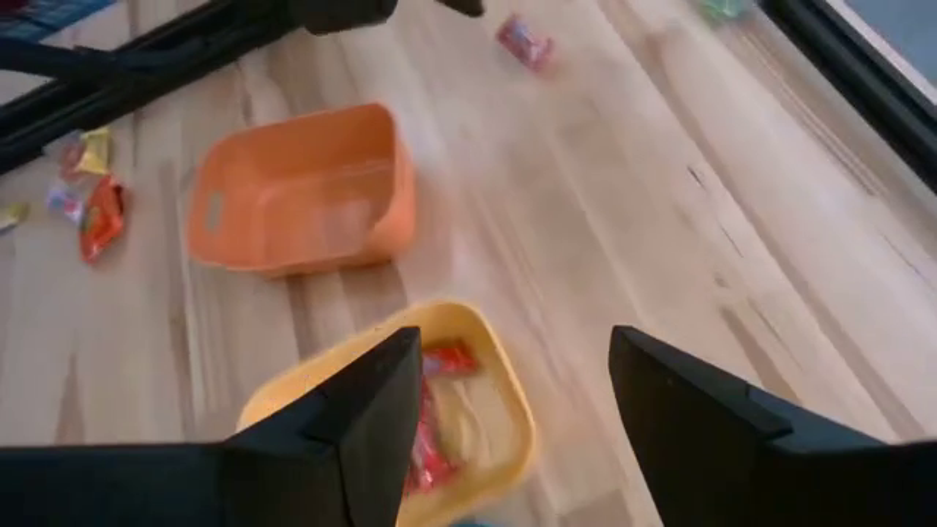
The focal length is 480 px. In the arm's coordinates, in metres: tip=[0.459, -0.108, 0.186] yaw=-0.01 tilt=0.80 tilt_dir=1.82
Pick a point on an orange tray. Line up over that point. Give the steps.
Orange tray: at (303, 198)
Where the gripper would land: (576, 422)
Gap right in the picture ≈ -0.205 m
Gap up in the picture ≈ 0.177 m
Picture right, in the arm's axes = (cos(yaw), sin(yaw)) = (cos(-0.01), sin(-0.01)) = (1.000, -0.010)
Picture up, in the arm's axes = (-sin(yaw), cos(yaw)) = (0.010, 1.000)
Move = gap right · picture right + gap up · picture up = -0.205 · (1.000, -0.010) + 0.177 · (0.010, 1.000) = (-0.203, 0.179) m
New position = tip + move = (0.459, -0.108) + (-0.203, 0.179) = (0.256, 0.071) m
Length of the move = √((-0.203)² + 0.179²) = 0.271 m
Already lined up (within 0.02 m)? 0.271 ≥ 0.02, so no
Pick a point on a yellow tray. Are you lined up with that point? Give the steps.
Yellow tray: at (486, 419)
Where the gripper would land: (576, 422)
Gap right in the picture ≈ -0.052 m
Gap up in the picture ≈ 0.001 m
Picture right, in the arm's axes = (cos(yaw), sin(yaw)) = (cos(-0.01), sin(-0.01)) = (1.000, -0.010)
Picture up, in the arm's axes = (-sin(yaw), cos(yaw)) = (0.010, 1.000)
Move = gap right · picture right + gap up · picture up = -0.052 · (1.000, -0.010) + 0.001 · (0.010, 1.000) = (-0.052, 0.002) m
New position = tip + move = (0.459, -0.108) + (-0.052, 0.002) = (0.407, -0.106) m
Length of the move = √((-0.052)² + 0.002²) = 0.052 m
Lined up (within 0.02 m)? 0.052 ≥ 0.02, so no
